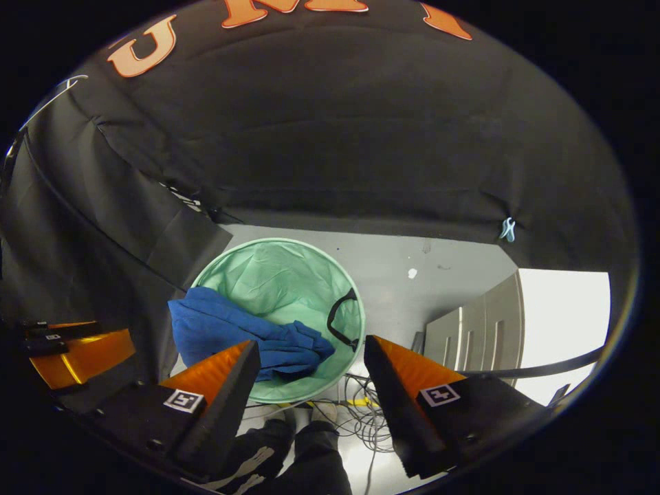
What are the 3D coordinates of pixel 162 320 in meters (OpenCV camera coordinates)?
(-0.714, 0.357, 0.712)

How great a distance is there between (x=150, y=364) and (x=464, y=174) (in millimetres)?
1538

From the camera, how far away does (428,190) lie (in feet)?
2.546

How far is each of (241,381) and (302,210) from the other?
0.944 m

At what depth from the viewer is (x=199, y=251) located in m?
1.036

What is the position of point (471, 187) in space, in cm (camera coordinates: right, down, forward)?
(55.1, -26.2, 70.5)

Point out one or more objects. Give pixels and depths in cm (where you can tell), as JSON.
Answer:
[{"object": "grey floor", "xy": [414, 257], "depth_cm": 93.6}, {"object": "garment", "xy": [236, 330]}]

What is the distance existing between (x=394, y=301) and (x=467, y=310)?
39.2 centimetres

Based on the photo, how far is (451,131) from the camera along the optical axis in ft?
1.742

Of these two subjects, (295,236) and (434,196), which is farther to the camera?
(295,236)

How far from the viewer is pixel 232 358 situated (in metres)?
0.110

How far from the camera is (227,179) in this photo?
81.8 centimetres

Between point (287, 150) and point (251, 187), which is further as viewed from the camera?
point (251, 187)

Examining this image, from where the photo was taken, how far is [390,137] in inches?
23.43

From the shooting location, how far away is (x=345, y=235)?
3.504 ft

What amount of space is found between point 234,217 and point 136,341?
0.856 m

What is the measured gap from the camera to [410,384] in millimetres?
85
